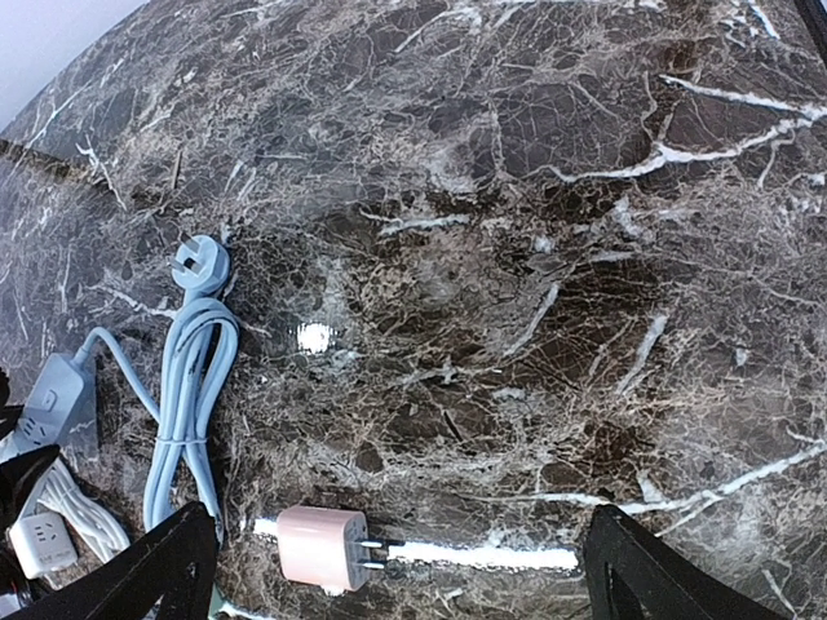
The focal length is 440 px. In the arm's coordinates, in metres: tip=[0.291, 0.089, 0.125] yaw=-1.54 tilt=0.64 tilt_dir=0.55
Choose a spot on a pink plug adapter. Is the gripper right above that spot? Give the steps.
Pink plug adapter: at (326, 548)
Going straight down, the gripper lands at: (488, 441)
Offset right in the image ≈ -0.076 m
Offset up in the image ≈ -0.057 m
Image right, in the arm's axes = (cos(yaw), sin(yaw)) = (cos(-1.54), sin(-1.54)) = (0.031, -1.000)
Image up, in the arm's axes = (-sin(yaw), cos(yaw)) = (1.000, 0.031)
Move = offset right · image right + offset up · image up = -0.076 · (0.031, -1.000) + (-0.057) · (1.000, 0.031) = (-0.059, 0.074) m
New position = tip + move = (0.291, 0.089) + (-0.059, 0.074) = (0.232, 0.163) m
Distance to move = √((-0.059)² + 0.074²) = 0.095 m
Lined up (within 0.02 m)? 0.095 ≥ 0.02, so no
